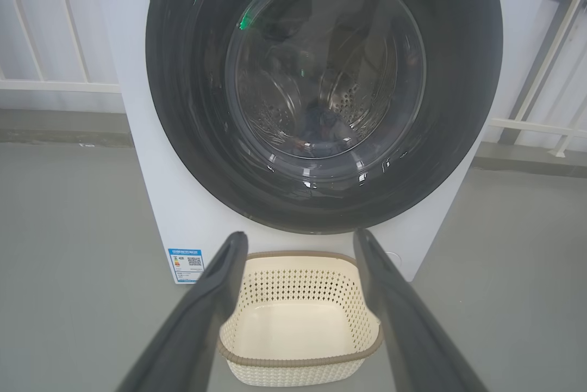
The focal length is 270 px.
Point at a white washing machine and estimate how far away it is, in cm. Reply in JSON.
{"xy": [319, 98], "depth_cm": 43.4}
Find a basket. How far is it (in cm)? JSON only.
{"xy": [299, 332], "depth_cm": 54.8}
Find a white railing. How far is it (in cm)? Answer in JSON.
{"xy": [94, 86], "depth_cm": 90.8}
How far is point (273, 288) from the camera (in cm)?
58.7
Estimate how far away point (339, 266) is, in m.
0.57
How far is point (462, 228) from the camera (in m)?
0.91
